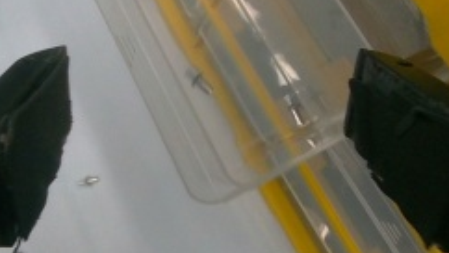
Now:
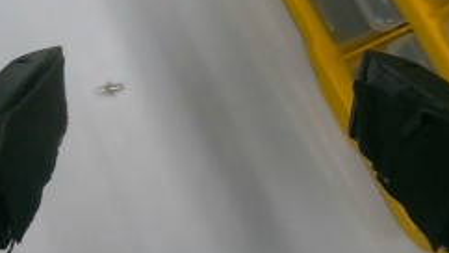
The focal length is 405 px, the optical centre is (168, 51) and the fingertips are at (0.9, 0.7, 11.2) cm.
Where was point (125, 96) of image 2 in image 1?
[100, 185]
